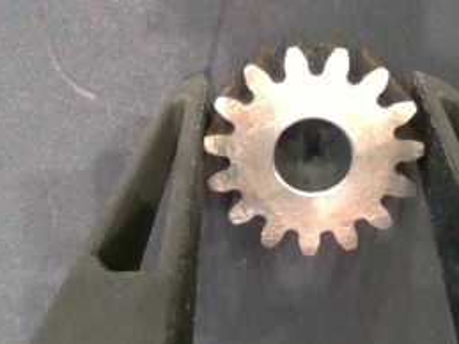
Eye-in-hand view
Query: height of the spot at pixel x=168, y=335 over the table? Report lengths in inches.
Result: It's 2.8 inches up.
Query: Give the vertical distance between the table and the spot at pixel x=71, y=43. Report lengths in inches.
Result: Its height is 0.0 inches.
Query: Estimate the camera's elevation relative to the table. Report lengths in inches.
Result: It's 5.1 inches up.
